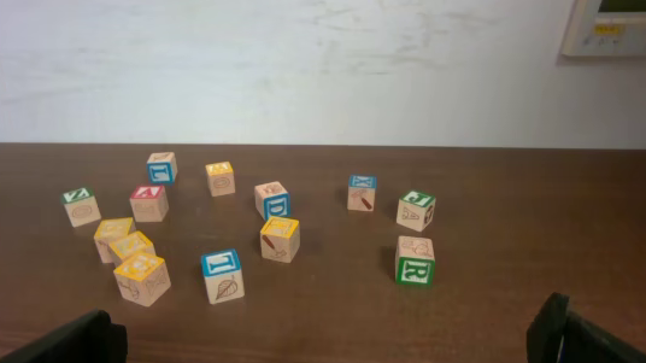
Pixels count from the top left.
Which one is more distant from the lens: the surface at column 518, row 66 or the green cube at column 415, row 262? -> the surface at column 518, row 66
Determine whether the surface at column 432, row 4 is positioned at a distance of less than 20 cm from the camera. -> nope
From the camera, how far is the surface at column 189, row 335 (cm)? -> about 29.4 cm
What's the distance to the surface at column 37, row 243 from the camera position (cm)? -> about 39.4 cm
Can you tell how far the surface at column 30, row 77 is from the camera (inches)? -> about 22.7 in
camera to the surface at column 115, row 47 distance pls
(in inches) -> about 22.0 in
